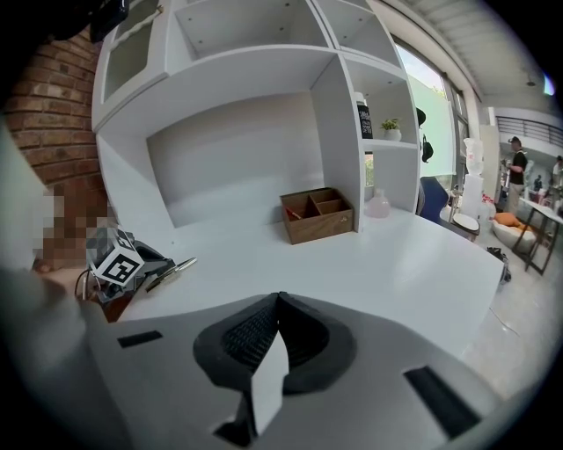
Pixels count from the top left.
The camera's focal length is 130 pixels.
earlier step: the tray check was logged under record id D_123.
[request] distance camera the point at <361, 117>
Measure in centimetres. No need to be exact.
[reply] 27 cm
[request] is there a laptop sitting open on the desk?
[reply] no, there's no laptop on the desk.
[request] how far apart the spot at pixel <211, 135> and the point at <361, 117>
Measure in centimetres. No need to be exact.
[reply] 56 cm
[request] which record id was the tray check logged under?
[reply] D_123
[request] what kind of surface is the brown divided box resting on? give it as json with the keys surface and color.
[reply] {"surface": "desk", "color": "white"}
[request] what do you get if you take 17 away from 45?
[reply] 45 minus 17 is 28.
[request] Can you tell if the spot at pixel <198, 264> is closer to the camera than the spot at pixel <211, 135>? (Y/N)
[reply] Y
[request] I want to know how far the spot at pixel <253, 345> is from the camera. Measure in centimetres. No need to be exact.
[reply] 7 cm
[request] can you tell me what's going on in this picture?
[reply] a wrist or gripper camera looks over a white desk with shelves above it, with a brown divided box on the desk, a person's hand at the left by a cube with a black and white marker, and a bigger room off to the right.
